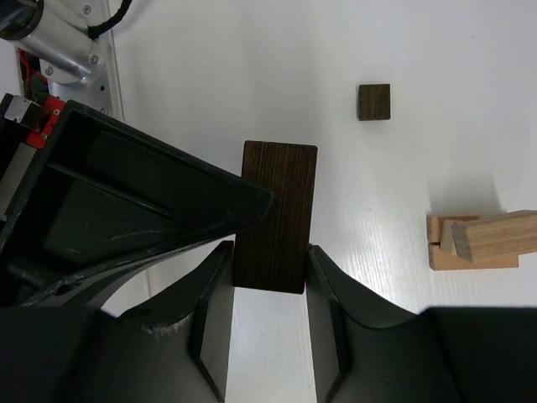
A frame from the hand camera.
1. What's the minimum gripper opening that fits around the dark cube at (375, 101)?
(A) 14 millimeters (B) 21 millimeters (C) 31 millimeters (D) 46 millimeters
(C) 31 millimeters
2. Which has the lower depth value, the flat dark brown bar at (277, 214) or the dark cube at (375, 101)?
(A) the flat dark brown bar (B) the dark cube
(A) the flat dark brown bar
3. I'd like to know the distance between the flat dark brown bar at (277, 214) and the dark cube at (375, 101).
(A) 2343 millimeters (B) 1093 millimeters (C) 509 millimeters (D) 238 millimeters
(D) 238 millimeters
